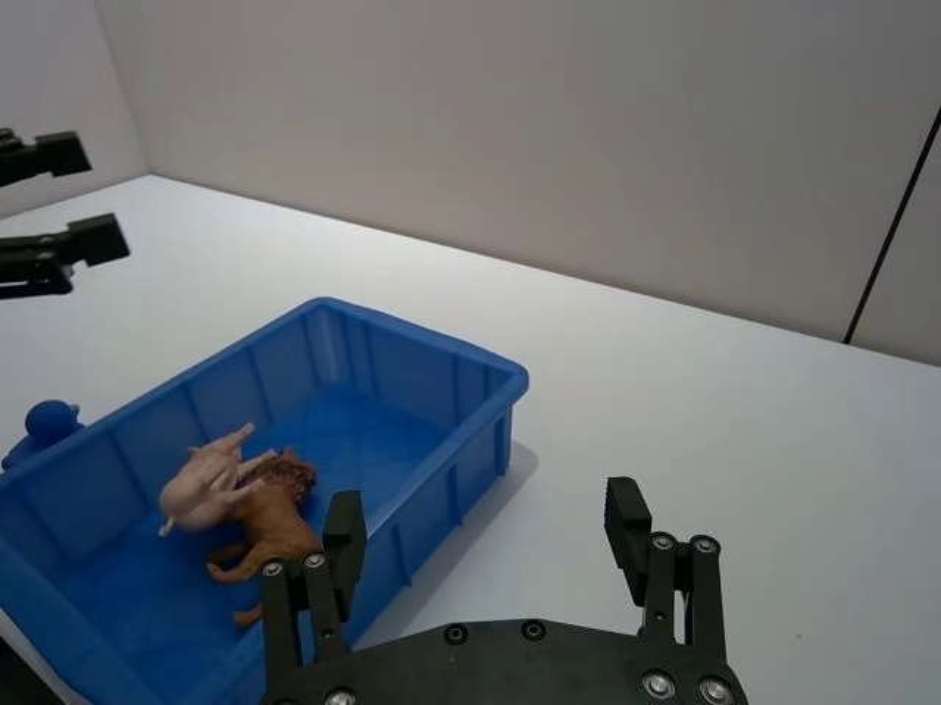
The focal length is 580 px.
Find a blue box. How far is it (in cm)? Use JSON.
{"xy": [397, 407], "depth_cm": 42.1}
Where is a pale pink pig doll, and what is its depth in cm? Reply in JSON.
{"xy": [200, 495], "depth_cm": 30.3}
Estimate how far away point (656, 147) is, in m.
0.490
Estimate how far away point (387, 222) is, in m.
0.697
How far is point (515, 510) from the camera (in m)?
0.347
